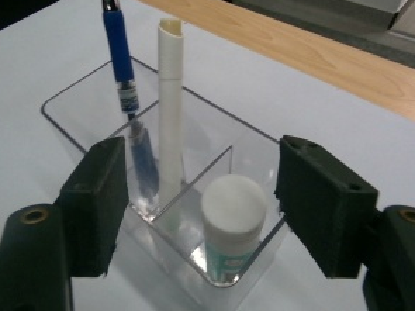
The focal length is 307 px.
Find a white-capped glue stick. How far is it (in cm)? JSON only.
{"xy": [231, 220], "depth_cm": 11.4}
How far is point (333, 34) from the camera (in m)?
1.418
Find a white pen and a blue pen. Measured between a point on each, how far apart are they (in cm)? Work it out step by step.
White pen: pixel (169, 100), depth ≈ 15.6 cm
Blue pen: pixel (120, 65), depth ≈ 17.7 cm
Difference across the image ≈ 3.7 cm
Depth difference = 17.7 − 15.6 = 2.1 cm
Total distance = √(difference across the image² + depth difference²) = √(3.7² + 2.1²) = 4.3 cm
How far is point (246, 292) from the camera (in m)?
0.179
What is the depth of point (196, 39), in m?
0.365
